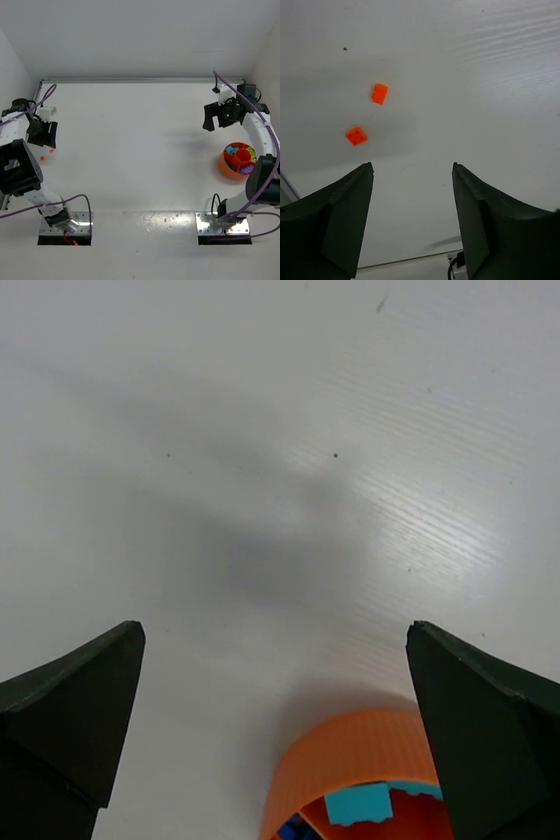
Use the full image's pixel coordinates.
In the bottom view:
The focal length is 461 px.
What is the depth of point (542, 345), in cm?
26.5
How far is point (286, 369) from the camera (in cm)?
28.0
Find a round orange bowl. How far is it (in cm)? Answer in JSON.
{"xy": [350, 752], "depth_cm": 24.2}
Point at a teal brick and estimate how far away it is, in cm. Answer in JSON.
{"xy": [356, 803], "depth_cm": 22.4}
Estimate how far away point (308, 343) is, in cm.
27.7
